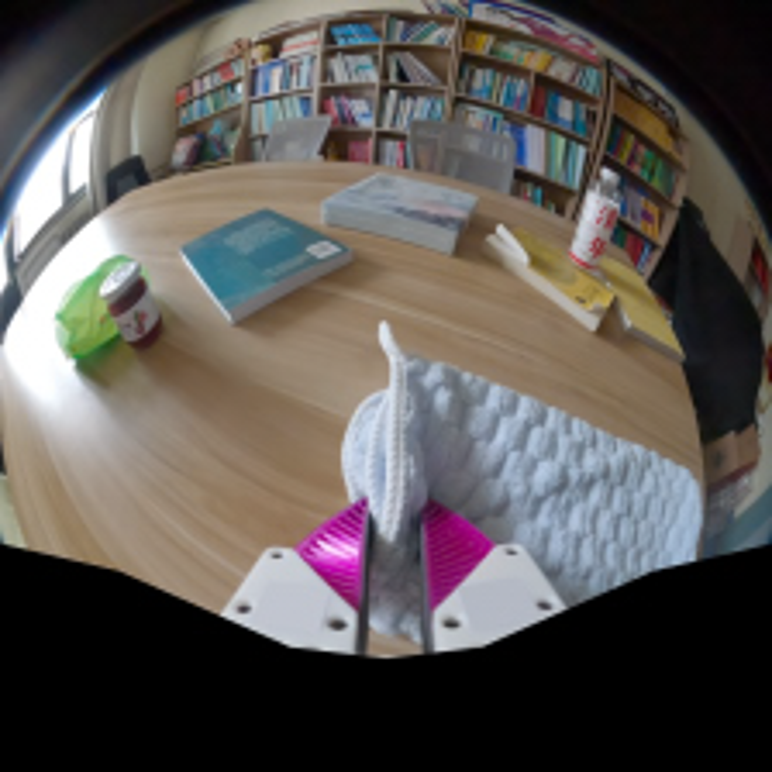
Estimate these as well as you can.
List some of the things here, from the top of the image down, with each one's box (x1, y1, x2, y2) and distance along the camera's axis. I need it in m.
- wooden bookshelf: [455, 17, 607, 217], 1.253 m
- grey chair: [410, 121, 517, 193], 0.919 m
- white plastic bottle: [569, 169, 620, 272], 0.308 m
- thick grey book: [321, 172, 479, 255], 0.383 m
- teal book: [179, 210, 352, 324], 0.332 m
- open yellow book: [486, 227, 613, 331], 0.366 m

